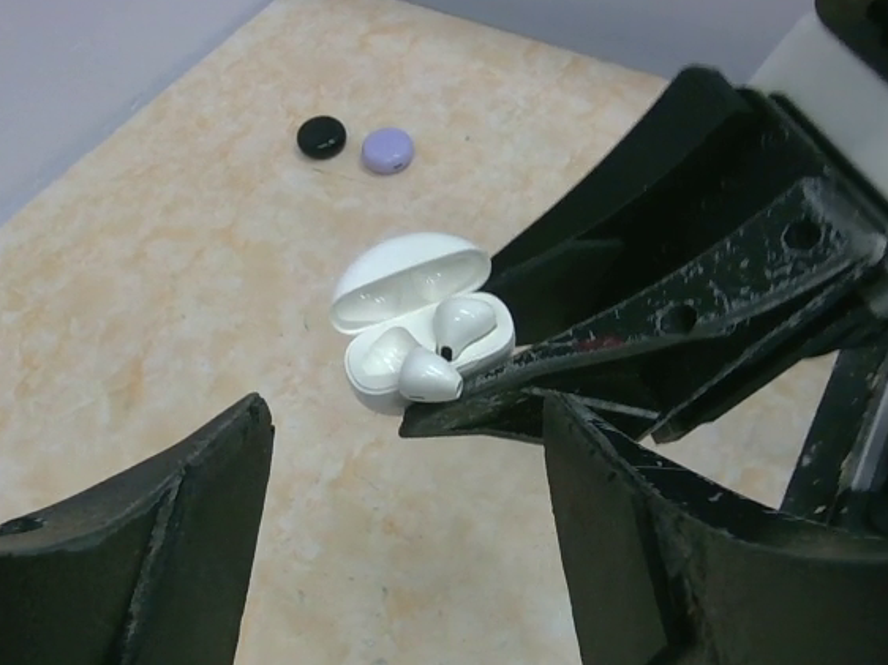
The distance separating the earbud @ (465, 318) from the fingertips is 1.2 inches.
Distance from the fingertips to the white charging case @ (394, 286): 1.4 inches.
